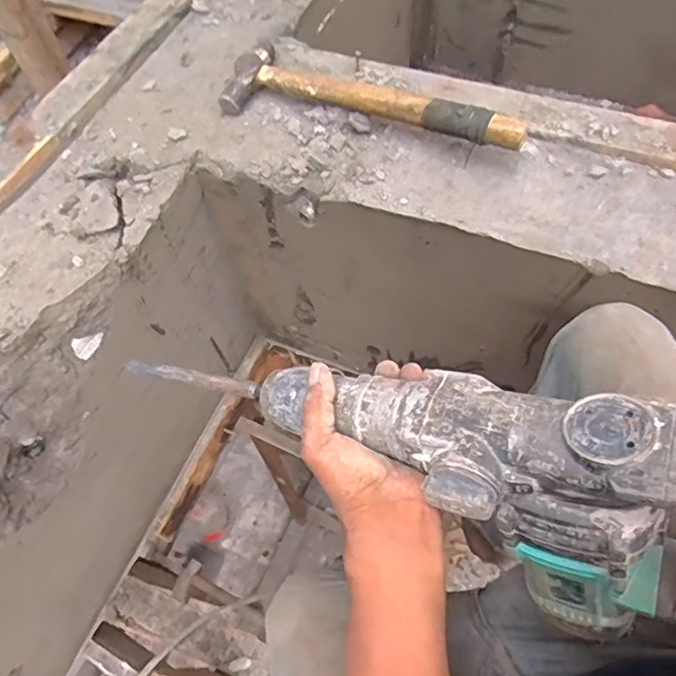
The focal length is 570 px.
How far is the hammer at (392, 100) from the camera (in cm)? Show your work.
Edges: (222, 90), (527, 128)
True size across the line of sight ≈ 33.2 cm
Size in pixels = √((527 - 222)² + (128 - 90)²) = 307 px
Distance from the camera = focal length × true size / size in pixels = 570 × 33.2 / 307 = 61.6 cm
